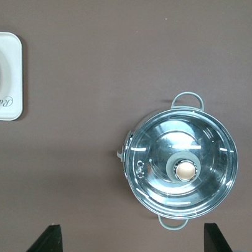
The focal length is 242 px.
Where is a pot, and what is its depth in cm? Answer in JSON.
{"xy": [182, 165], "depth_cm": 46.3}
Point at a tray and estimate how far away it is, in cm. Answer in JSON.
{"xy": [7, 77], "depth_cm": 61.2}
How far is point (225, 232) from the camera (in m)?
0.668
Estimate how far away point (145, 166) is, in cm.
52.8
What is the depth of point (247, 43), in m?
0.616
